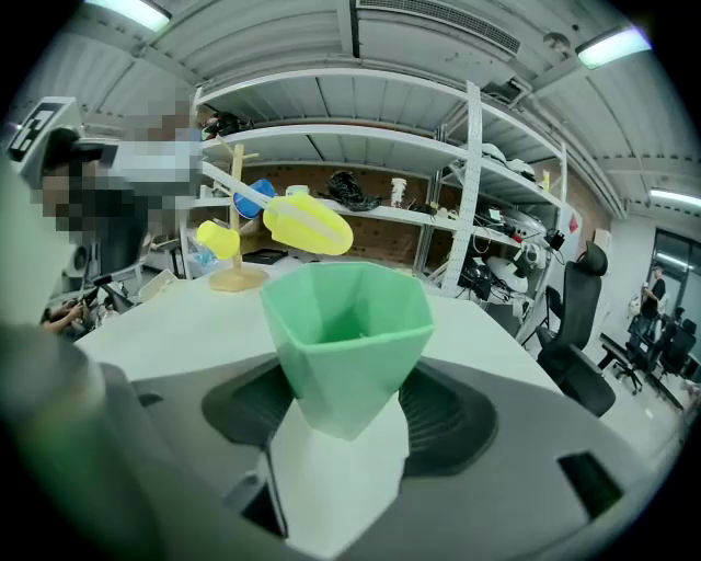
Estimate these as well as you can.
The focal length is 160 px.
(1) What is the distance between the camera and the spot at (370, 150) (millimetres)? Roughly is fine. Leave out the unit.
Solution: 981
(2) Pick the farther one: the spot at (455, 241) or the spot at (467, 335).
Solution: spot at (455, 241)
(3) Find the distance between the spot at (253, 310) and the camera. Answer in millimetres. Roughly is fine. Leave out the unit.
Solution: 286
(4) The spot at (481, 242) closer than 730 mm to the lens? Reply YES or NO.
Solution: NO
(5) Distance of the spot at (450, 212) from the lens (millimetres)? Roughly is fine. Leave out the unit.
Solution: 1002
